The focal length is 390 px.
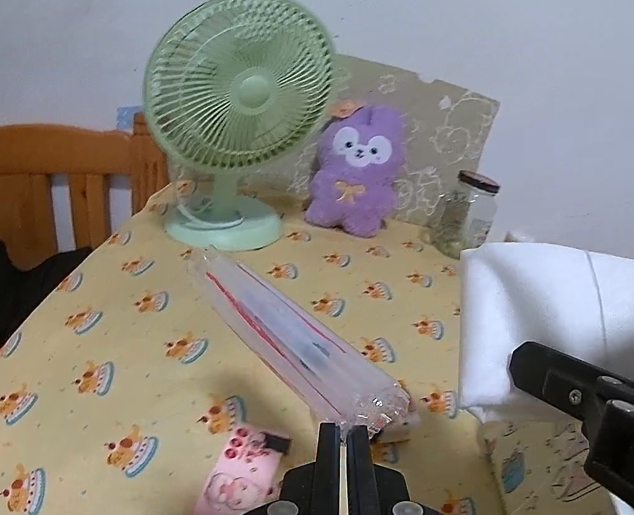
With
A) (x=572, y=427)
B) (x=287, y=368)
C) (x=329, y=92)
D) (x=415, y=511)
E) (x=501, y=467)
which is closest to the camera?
(x=415, y=511)

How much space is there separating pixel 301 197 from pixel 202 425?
0.51 m

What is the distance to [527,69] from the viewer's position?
56.7 cm

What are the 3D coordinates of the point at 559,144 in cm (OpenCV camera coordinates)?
(45.4, -24.3, 61.8)

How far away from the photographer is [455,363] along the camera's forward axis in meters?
0.37

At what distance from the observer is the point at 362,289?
18.29 inches

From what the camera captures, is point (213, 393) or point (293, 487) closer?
point (293, 487)

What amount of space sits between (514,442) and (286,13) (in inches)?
17.66

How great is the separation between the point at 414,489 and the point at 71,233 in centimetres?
84.1

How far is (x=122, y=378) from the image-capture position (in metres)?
0.28

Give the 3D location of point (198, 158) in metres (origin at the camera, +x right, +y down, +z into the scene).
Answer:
(-0.131, -0.115, 0.410)

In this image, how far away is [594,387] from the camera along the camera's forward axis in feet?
0.28

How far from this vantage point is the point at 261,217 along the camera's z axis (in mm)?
559

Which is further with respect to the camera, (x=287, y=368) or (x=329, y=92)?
(x=329, y=92)

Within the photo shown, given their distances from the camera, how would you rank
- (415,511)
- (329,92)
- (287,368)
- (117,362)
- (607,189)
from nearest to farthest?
(415,511), (287,368), (117,362), (329,92), (607,189)

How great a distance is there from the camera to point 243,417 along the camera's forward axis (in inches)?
10.51

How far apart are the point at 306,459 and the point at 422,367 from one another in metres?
0.16

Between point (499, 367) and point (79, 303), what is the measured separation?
0.39 m

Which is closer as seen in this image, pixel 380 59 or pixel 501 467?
pixel 501 467

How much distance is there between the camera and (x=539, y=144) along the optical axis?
625 mm

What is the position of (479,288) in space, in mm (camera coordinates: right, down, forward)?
(66, 11, 146)

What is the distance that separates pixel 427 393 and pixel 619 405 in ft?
0.92

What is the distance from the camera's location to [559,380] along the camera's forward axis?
10.4cm
